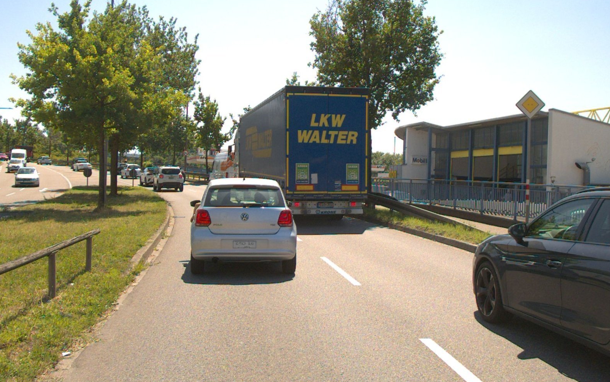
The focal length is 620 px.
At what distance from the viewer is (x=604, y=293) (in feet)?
15.8

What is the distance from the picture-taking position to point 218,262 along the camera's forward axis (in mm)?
9089

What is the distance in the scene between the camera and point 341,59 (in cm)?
2345

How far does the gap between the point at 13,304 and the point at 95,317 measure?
1.09 metres

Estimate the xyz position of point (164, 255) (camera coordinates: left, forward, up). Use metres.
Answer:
(2.69, 11.95, -1.17)

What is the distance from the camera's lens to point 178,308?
7152 millimetres

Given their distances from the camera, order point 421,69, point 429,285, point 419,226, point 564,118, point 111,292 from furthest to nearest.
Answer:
point 564,118 → point 421,69 → point 419,226 → point 429,285 → point 111,292

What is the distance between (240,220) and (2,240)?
660 cm

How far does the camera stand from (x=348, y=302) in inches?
304

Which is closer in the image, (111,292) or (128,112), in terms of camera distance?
(111,292)

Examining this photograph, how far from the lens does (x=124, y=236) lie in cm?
1340

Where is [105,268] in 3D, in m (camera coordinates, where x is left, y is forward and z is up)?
(2.99, 9.33, -1.11)

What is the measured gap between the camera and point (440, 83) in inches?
903

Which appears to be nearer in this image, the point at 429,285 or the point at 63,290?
the point at 63,290

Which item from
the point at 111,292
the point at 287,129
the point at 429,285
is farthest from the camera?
the point at 287,129

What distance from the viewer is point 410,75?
77.1 feet

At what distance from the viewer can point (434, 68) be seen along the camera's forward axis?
23.8m

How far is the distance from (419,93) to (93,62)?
1164 cm

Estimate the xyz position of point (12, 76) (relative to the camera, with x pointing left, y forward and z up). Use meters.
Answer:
(9.87, 20.78, 3.69)

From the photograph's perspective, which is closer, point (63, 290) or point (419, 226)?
point (63, 290)

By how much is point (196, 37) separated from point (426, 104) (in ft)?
47.8

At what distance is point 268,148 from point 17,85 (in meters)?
8.77

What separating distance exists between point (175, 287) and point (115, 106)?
1503 cm
